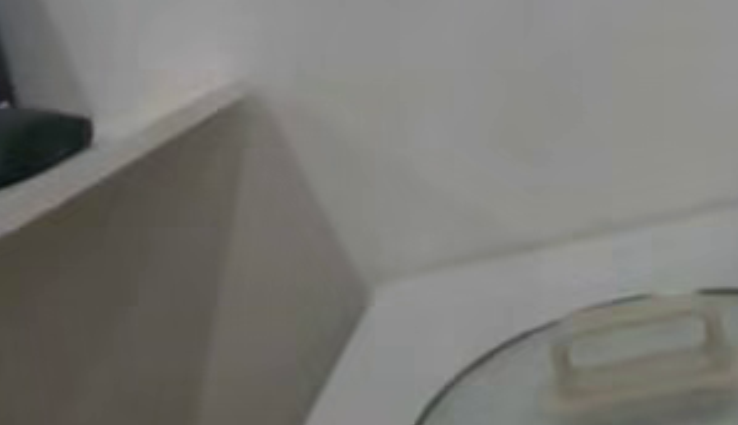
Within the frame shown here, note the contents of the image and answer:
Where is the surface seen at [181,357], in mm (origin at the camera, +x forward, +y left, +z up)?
(819, 183, -144)

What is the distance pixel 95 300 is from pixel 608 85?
0.524 meters

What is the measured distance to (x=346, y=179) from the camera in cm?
71.7

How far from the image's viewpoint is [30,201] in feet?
1.476

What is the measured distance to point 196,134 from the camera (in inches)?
28.95

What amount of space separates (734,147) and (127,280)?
1.843 feet

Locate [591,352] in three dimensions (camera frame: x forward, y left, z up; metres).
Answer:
(0.438, -0.124, -0.078)

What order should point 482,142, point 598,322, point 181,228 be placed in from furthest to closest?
point 181,228, point 482,142, point 598,322

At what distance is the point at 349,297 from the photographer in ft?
2.472

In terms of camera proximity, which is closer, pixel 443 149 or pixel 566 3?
pixel 566 3

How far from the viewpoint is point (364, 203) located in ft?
2.362

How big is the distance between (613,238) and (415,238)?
17.2 centimetres

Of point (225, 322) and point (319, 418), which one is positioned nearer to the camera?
point (319, 418)

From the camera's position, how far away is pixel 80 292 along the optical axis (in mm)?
820

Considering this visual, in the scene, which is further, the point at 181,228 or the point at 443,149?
the point at 181,228

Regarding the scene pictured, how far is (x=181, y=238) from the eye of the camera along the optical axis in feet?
2.538

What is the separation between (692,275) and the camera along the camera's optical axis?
548 millimetres

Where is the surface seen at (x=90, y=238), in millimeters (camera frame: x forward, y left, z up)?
(796, 259, -27)

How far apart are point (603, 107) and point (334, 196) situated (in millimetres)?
242

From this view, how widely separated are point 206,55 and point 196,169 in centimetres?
10.0

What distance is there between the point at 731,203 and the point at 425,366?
0.293 meters

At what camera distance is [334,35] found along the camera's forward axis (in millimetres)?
678

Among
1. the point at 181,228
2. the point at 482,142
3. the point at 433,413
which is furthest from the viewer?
the point at 181,228
